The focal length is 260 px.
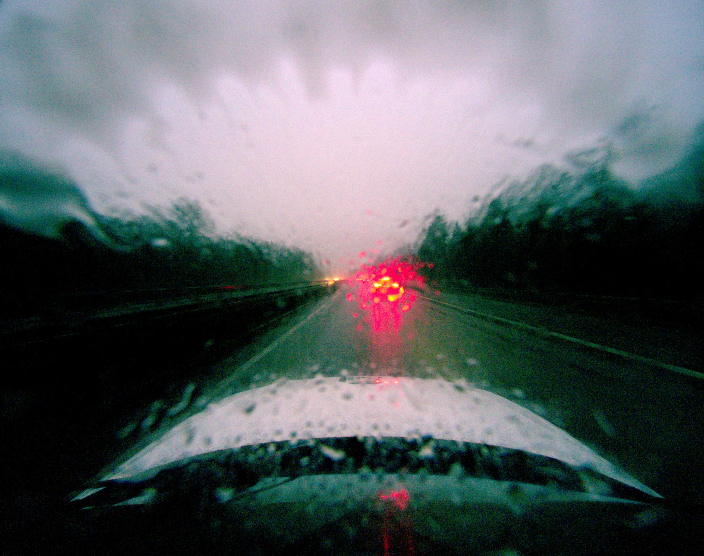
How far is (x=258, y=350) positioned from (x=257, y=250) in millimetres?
6481

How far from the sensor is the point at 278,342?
21.5 feet

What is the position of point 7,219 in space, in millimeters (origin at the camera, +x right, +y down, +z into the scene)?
(-26992, -4351, 20342)

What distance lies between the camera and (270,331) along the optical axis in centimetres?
809

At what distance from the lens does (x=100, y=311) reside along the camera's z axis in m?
4.15

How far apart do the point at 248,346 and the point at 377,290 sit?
40.8 ft

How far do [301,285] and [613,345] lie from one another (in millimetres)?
17082

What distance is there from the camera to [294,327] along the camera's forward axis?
8400 millimetres

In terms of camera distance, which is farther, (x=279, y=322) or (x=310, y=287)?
(x=310, y=287)

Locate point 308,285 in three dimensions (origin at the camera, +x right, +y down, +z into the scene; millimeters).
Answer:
(-4117, 747, 22341)

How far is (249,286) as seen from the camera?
966 cm

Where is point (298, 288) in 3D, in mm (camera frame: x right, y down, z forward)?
(-4051, 867, 18287)

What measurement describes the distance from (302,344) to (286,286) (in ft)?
32.1

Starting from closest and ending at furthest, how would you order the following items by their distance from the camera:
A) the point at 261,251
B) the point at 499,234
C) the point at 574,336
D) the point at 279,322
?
the point at 574,336, the point at 279,322, the point at 261,251, the point at 499,234

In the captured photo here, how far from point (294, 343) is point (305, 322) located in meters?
3.18

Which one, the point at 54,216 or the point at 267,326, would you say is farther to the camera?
the point at 54,216

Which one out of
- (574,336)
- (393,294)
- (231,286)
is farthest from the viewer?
(393,294)

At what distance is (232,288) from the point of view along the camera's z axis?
8398 millimetres

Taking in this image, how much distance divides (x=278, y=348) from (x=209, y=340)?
152 cm

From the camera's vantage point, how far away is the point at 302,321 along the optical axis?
956cm

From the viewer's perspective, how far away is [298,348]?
241 inches

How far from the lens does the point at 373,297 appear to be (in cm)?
1815
